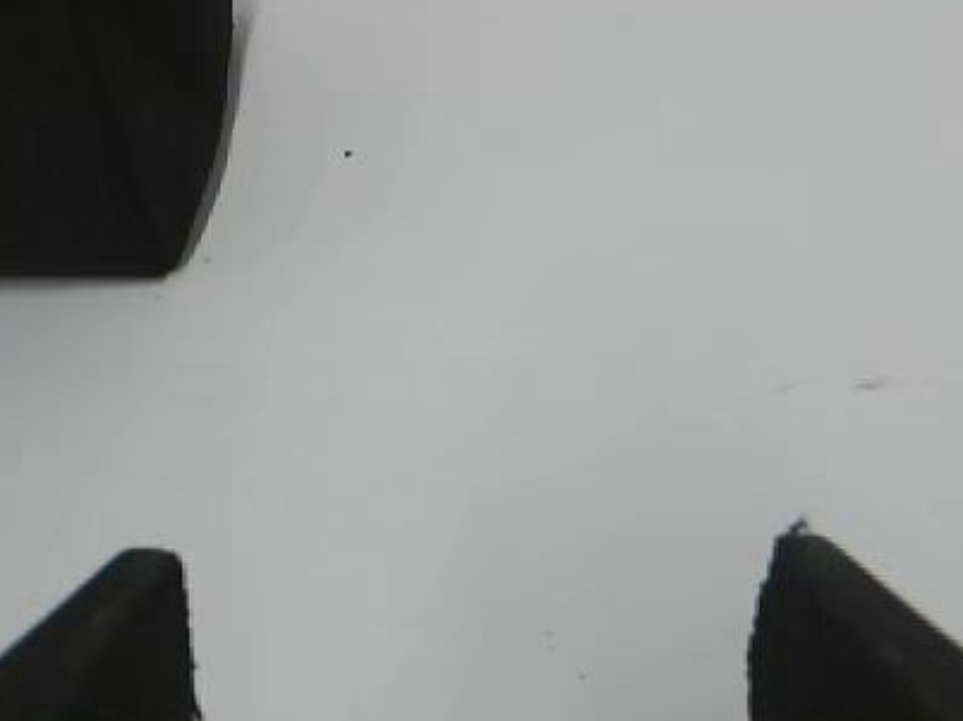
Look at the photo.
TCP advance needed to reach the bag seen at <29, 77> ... 27.5 cm
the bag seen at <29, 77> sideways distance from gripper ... left: 13.2 cm
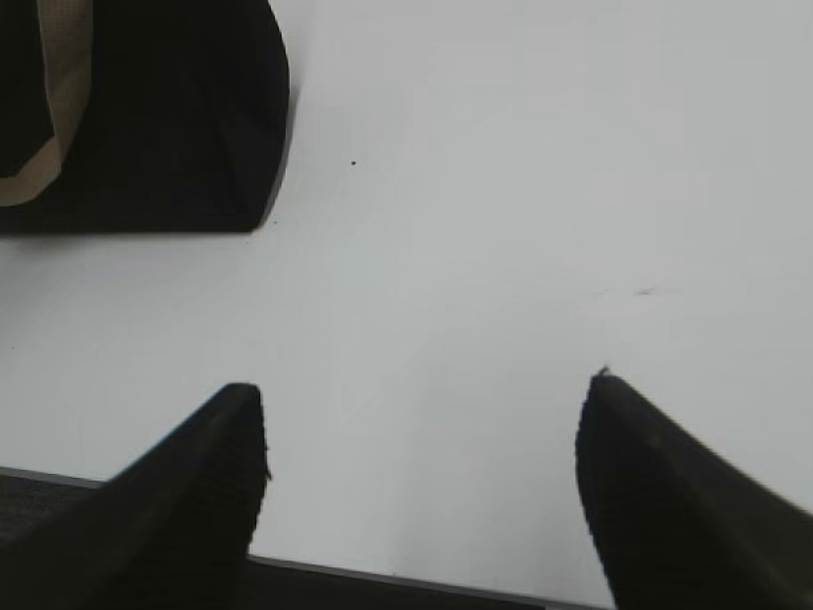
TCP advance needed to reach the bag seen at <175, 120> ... 27.5 cm
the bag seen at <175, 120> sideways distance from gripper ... left: 13.1 cm
